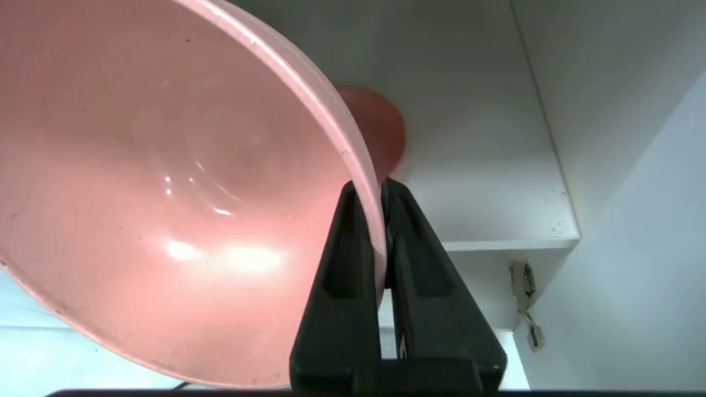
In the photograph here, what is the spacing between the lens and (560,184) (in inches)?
12.52

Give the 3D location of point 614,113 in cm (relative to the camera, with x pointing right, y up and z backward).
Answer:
(18.2, 5.9, -24.5)

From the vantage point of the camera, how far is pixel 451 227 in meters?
0.33

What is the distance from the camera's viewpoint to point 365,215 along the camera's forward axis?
0.09m

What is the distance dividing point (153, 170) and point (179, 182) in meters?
0.01

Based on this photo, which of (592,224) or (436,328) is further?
(592,224)

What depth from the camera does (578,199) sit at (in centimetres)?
29.7

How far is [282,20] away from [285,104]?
0.40 m

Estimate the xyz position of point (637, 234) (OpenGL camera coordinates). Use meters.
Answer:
(0.186, -0.023, -0.231)

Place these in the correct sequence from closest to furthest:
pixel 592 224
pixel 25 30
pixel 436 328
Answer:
pixel 436 328, pixel 25 30, pixel 592 224

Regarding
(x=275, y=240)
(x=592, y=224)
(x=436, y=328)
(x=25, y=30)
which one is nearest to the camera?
(x=436, y=328)

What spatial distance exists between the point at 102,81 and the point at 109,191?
0.05 m

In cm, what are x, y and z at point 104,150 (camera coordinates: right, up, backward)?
(-10.1, 2.0, -14.7)

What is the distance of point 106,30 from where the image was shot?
0.382 ft

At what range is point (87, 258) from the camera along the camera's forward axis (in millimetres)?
149

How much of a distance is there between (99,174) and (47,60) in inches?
1.90

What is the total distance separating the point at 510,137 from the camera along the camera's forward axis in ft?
1.15

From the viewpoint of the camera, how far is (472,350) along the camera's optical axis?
0.07 metres

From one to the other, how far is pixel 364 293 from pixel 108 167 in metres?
0.13

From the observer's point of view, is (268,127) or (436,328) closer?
(436,328)

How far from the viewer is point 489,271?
1.561 feet

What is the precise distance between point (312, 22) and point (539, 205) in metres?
0.35

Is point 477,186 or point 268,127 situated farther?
point 477,186
